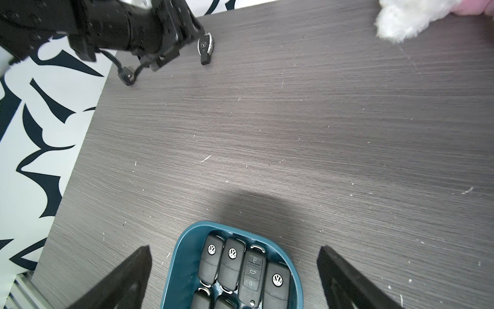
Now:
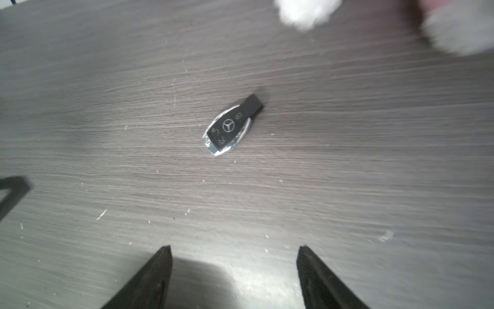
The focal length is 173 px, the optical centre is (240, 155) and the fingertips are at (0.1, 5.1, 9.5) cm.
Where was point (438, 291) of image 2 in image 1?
out of view
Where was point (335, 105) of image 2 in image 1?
[419, 91]
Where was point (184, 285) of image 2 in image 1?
[270, 218]
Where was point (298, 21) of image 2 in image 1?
[391, 36]
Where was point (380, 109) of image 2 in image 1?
[460, 96]
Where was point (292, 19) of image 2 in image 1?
[387, 34]
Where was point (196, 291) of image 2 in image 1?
[281, 223]
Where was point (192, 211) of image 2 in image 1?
[286, 160]
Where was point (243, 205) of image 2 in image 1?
[333, 159]
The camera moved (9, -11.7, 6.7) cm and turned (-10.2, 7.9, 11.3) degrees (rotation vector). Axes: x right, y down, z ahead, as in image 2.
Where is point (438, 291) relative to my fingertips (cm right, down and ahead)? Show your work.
Match in image 1: out of view, so can't triangulate
Estimated depth: about 14.6 cm
Right of the camera: about 16.8 cm
Down from the camera: about 10.7 cm
From the fingertips = (right, down, depth) - fingertips = (16.8, 10.7, 14.6) - (0.1, 5.1, 9.5) = (16.7, 5.6, 5.1) cm
Would the fingertips close on that exact spot? no
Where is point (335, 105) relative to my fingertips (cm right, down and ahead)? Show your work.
Match in image 1: (419, 91)
Lens distortion: small
Without the rotation = (419, 91) rotated by (10.2, -7.9, -11.3) degrees = (372, 32)
Shift in y = 32 - 105 = -73 px
Pixels from centre = 32 - 155 = -123 px
Depth = (focal length * move down - pixels from centre * move ahead) / shift = (173 * (-11.7) - (-123) * 6.7) / (-73) = (-2024.1 - (-824.1)) / (-73) = -1200 / (-73) = 16.4 cm
Right of the camera: about 9.1 cm
Down from the camera: about -4.4 cm
From the fingertips = (right, down, depth) - fingertips = (9.1, -4.4, 16.4) - (0.1, 5.1, 9.5) = (9.0, -9.5, 6.9) cm
Would the fingertips close on that exact spot? no
